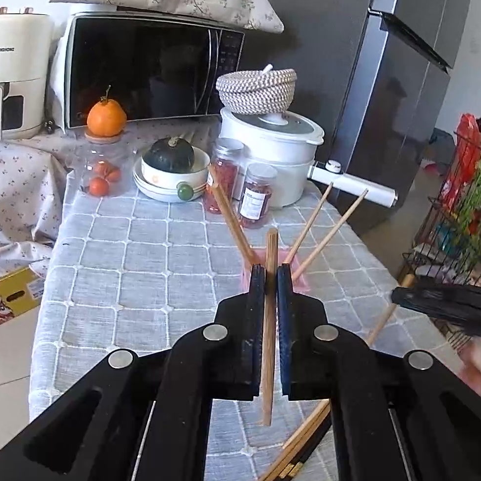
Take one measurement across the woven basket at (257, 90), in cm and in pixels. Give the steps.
Real size ~ 15.8 cm
Edge pixels: (219, 94), (294, 90)
Size in the image = sqrt((294 - 219)**2 + (94 - 90)**2) = 75 px
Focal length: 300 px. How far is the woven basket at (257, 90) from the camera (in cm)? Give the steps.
Depth = focal length * real size / size in the image = 300 * 15.8 / 75 = 63.2 cm
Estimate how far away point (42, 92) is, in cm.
52.1
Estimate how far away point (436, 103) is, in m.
1.186
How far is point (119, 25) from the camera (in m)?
0.495
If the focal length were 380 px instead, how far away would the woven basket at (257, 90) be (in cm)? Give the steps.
Depth = focal length * real size / size in the image = 380 * 15.8 / 75 = 80.1 cm
